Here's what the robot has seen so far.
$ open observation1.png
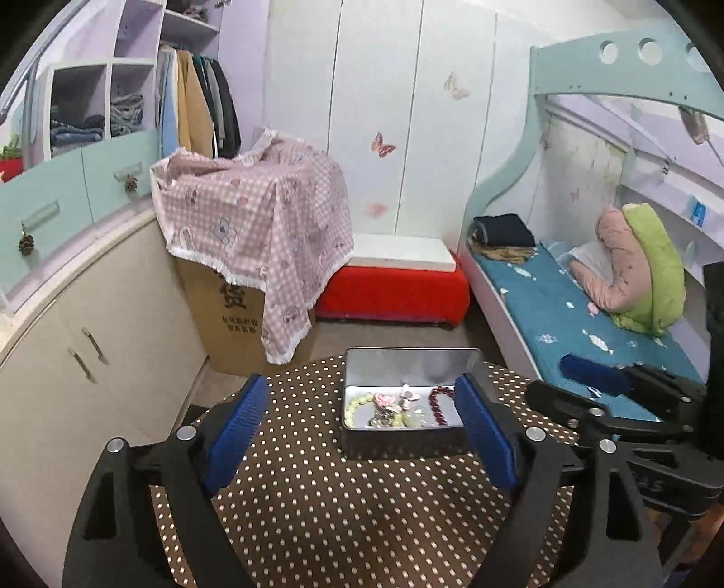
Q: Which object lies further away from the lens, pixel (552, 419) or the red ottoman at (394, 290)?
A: the red ottoman at (394, 290)
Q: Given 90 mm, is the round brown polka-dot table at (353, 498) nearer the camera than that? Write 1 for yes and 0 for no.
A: 0
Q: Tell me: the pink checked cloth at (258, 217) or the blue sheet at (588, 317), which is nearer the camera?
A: the pink checked cloth
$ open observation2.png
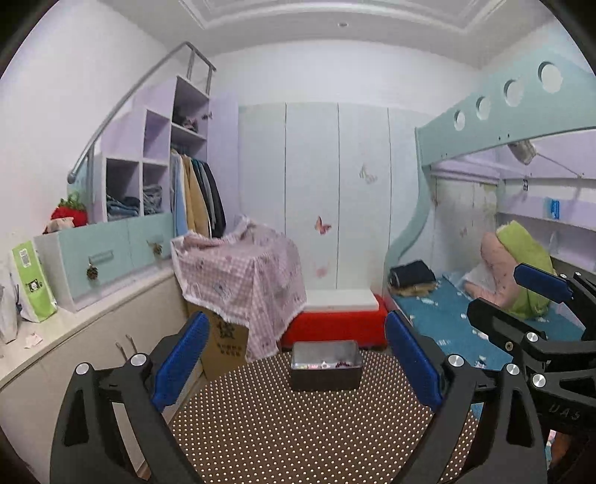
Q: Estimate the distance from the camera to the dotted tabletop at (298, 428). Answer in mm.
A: about 317 mm
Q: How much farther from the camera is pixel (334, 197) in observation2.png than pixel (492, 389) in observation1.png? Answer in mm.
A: 1432 mm
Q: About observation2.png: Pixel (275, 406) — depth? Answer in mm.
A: about 375 mm
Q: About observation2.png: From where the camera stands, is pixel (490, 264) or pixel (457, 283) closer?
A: pixel (490, 264)
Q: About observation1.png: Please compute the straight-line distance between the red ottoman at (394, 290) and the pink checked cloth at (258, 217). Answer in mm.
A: about 789 mm
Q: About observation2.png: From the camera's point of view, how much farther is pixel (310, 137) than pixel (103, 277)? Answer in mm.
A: about 920 mm
